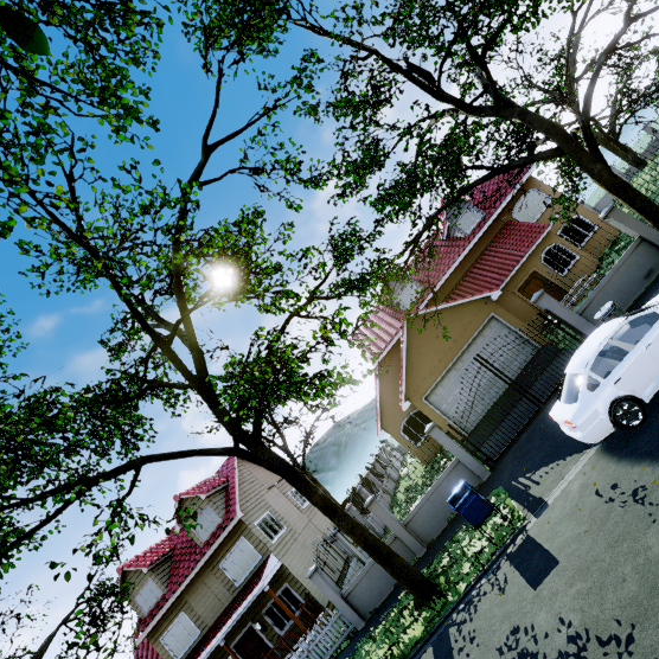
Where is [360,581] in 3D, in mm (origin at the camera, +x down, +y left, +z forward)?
(8826, -1124, 13302)

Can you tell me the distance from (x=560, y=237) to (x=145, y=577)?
28616 mm

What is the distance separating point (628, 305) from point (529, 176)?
1383cm

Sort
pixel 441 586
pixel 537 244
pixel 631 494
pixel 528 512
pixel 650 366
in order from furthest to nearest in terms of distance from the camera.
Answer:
pixel 537 244 → pixel 441 586 → pixel 528 512 → pixel 650 366 → pixel 631 494

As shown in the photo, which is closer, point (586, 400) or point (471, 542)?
point (586, 400)

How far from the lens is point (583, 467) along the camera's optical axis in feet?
26.8

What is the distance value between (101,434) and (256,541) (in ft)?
46.9

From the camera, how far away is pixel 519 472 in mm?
10639

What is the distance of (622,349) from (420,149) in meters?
6.80

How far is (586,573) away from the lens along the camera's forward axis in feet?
19.4

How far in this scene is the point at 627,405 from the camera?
7.43 m

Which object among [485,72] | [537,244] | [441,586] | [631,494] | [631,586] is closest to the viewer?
[631,586]

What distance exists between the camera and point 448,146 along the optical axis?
1058cm

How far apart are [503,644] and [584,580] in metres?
1.91

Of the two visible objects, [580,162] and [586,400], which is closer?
[586,400]

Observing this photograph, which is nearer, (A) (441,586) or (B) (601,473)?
(B) (601,473)

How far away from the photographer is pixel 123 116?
23.6 ft

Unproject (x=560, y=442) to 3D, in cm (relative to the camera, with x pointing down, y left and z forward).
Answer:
(296, -605, 979)

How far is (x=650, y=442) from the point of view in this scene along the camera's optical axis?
22.2ft

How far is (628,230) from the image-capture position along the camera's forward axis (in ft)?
40.9

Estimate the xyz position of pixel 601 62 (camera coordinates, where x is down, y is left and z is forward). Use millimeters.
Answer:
(-7915, -8067, 10988)

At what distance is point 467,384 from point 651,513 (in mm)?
11742

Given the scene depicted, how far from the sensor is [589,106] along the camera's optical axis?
10.9 meters
